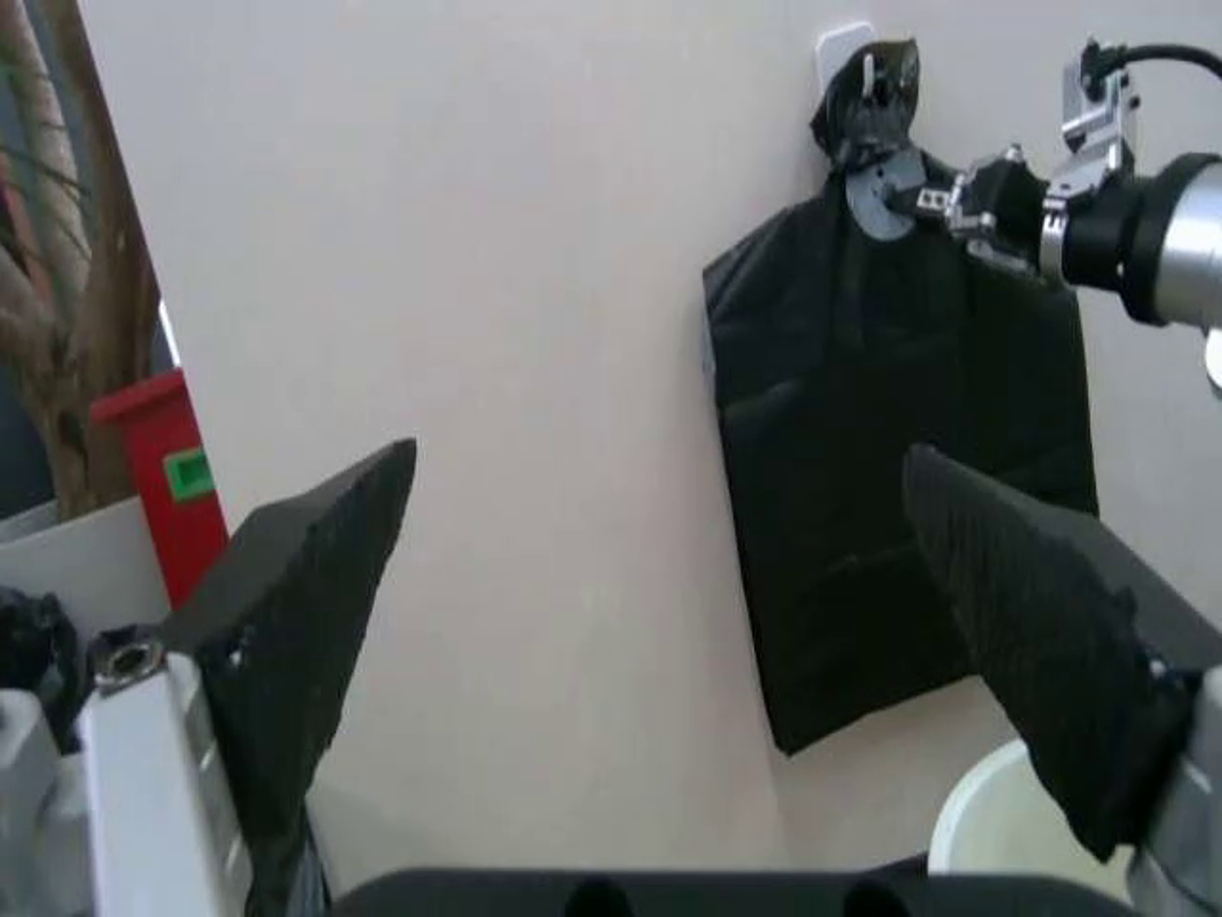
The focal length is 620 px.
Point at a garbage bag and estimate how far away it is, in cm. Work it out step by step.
Pixel: (860, 348)
Opposite edges: (728, 475), (1087, 421)
Apparent size = √((1087 - 728)² + (475 - 421)²) = 363 px
True size ≈ 31.4 cm
Depth = focal length · true size / apparent size = 620 · 31.4 / 363 = 53.6 cm
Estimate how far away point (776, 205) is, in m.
0.534
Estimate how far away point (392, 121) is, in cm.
50.4
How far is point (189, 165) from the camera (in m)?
0.496
